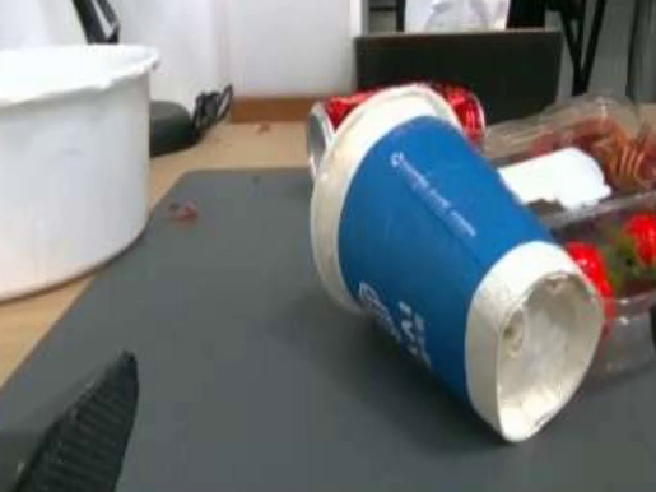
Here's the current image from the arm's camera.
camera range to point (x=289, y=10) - 76 centimetres
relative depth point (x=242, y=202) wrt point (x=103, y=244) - 11 centimetres
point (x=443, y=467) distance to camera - 22 centimetres
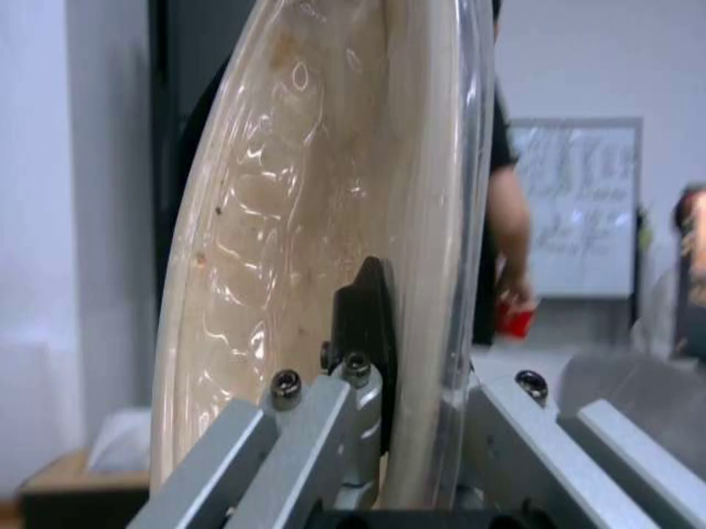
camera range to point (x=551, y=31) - 231 centimetres
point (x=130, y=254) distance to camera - 80 centimetres
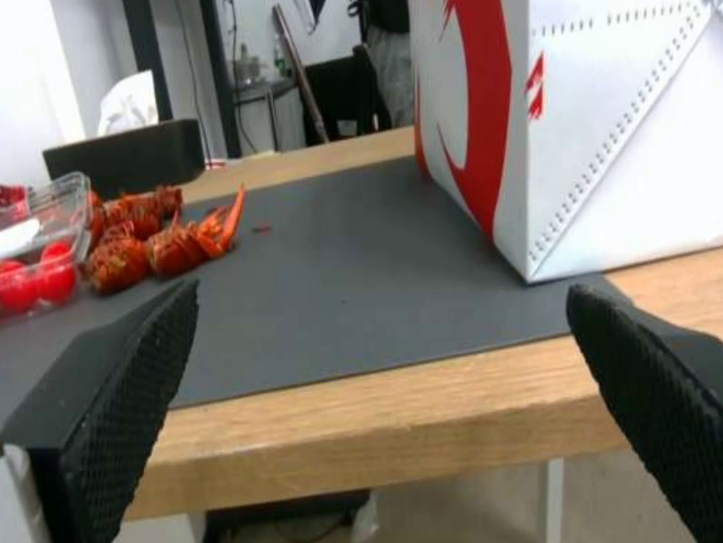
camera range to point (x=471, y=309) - 24 centimetres
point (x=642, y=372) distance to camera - 9 centimetres
